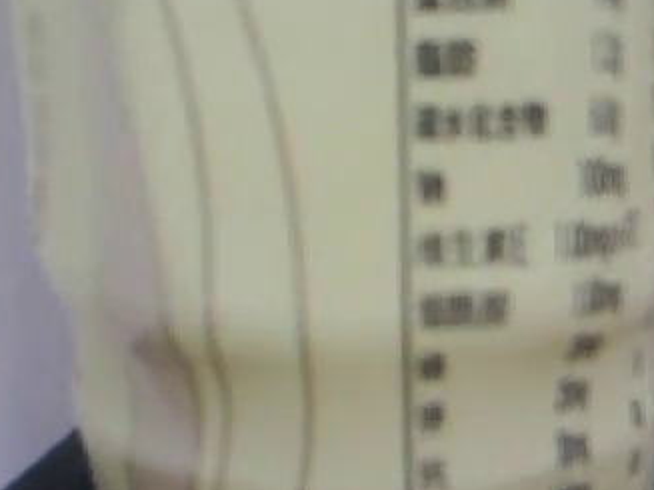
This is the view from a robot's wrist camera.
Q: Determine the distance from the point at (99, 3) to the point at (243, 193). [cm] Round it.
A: about 2 centimeters
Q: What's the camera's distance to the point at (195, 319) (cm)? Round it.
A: about 8 centimeters
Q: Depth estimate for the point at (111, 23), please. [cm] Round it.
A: about 7 centimeters
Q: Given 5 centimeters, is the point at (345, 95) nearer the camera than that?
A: no
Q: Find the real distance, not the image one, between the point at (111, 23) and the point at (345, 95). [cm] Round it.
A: about 2 centimeters
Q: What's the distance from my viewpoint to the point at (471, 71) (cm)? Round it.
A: about 7 centimeters
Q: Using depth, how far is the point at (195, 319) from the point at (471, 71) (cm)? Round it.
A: about 3 centimeters
